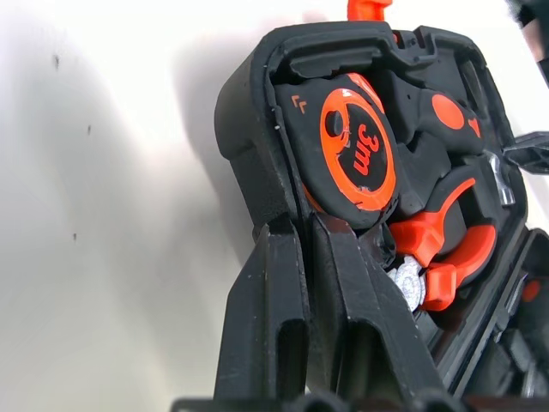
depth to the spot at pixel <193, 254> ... 11.3 cm
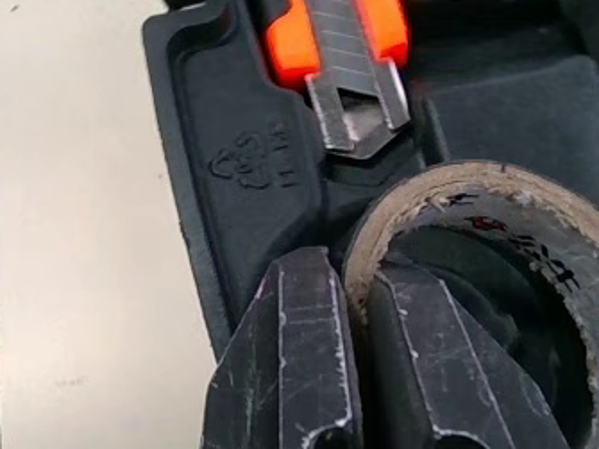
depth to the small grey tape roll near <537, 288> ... 11.7 cm
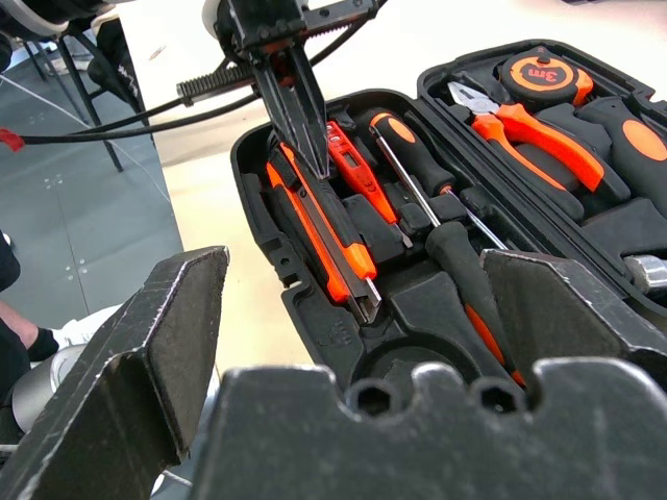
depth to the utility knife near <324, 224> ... 23.5 cm
